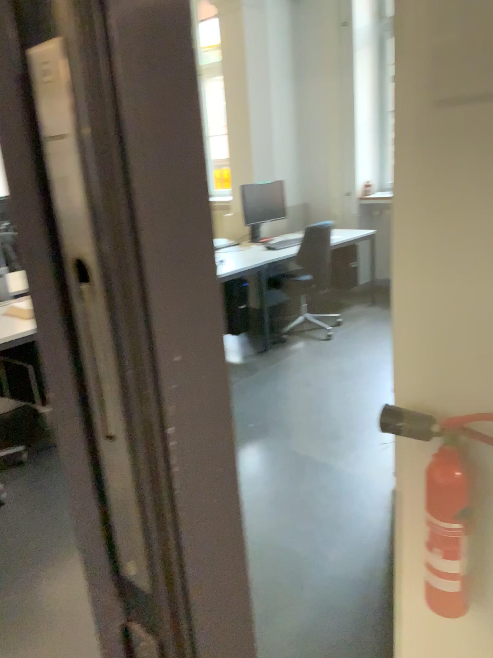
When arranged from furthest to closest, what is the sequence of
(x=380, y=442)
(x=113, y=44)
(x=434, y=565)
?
(x=380, y=442) → (x=434, y=565) → (x=113, y=44)

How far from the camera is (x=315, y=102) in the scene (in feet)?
7.30

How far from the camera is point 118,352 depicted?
308 millimetres

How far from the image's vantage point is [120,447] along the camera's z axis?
343 millimetres

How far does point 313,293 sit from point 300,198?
428 millimetres

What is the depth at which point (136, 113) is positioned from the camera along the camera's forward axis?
10.7 inches

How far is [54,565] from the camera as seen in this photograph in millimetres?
2186

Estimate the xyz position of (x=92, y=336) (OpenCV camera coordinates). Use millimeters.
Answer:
(-90, 9, 322)

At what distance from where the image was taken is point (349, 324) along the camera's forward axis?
2.46 m

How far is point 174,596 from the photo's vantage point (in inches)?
14.2

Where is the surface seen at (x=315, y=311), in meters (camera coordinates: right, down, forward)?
(0.32, -0.05, 2.53)

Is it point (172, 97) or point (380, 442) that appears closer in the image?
point (172, 97)

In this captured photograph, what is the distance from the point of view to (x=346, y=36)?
2096 millimetres

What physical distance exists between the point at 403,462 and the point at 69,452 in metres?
1.05

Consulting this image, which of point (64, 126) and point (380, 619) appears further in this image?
point (380, 619)

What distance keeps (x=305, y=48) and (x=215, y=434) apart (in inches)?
86.3

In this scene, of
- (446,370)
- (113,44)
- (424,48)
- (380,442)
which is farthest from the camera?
(380,442)

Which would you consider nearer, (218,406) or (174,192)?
(174,192)

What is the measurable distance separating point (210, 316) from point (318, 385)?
7.74 ft

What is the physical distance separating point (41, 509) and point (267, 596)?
119 centimetres

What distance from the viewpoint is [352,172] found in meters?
2.22

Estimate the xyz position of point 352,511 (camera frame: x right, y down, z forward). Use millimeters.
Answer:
(462, 823, 2385)

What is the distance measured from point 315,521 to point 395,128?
1753 mm
